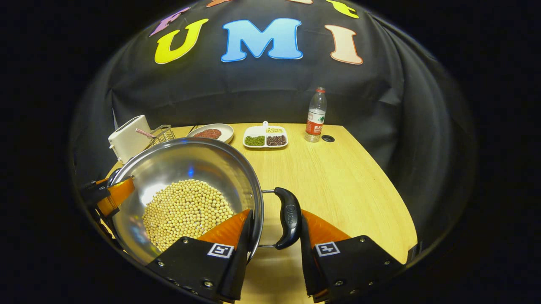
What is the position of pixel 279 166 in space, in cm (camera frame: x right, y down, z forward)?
(2.2, 3.7, 39.0)

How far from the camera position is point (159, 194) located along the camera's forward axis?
18.4cm

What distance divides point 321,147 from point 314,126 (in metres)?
0.092

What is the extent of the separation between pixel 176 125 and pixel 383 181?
990 millimetres

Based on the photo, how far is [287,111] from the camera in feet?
1.951

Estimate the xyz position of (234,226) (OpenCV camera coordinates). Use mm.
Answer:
(-32, 70, 99)

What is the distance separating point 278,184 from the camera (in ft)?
1.093

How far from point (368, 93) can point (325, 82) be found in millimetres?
246

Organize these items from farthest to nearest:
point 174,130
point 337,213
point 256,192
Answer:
point 174,130 → point 337,213 → point 256,192

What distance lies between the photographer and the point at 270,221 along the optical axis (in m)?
0.247

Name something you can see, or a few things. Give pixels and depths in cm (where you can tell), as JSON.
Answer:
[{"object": "wooden table", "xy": [338, 177], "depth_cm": 34.9}, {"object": "water bottle", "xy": [315, 116]}, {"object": "pot", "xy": [186, 164], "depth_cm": 22.4}]

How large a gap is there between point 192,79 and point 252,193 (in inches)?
25.92

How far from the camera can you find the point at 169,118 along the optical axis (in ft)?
1.897

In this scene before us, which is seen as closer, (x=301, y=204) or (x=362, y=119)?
(x=301, y=204)

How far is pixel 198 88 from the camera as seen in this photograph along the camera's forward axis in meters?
0.498

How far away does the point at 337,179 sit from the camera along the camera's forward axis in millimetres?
343

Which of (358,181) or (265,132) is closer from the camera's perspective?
(358,181)

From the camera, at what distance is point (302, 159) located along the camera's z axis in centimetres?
41.5
